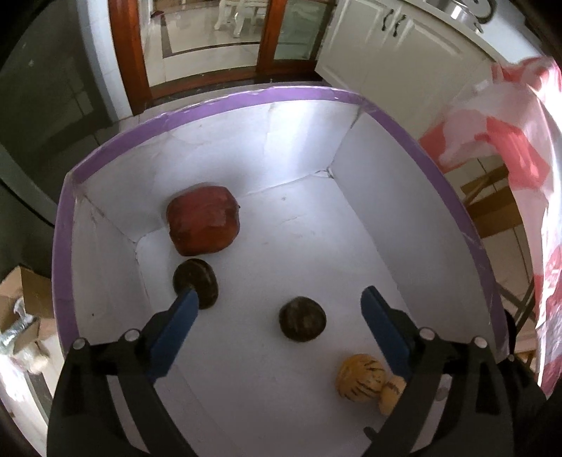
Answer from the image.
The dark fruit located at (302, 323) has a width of 4 cm.
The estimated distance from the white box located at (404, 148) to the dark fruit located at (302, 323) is 16 cm.
